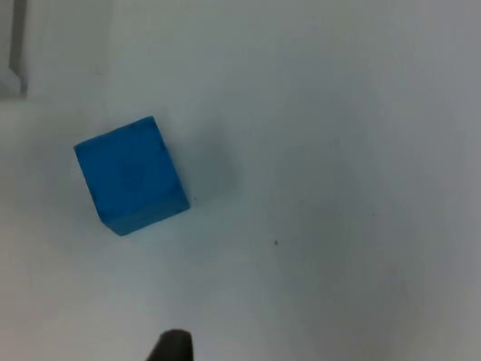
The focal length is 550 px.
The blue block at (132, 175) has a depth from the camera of 312 millimeters.
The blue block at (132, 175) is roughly 49 millimeters across.
